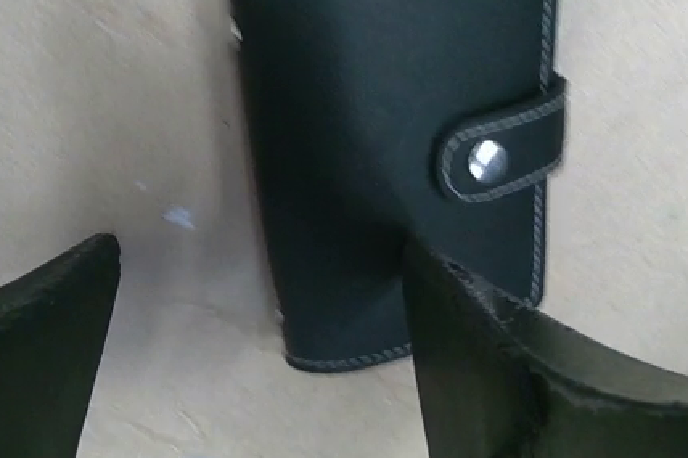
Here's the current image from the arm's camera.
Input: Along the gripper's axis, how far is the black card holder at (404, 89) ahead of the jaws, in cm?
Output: approximately 2.1cm
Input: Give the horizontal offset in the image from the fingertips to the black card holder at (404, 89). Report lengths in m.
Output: 0.032m right
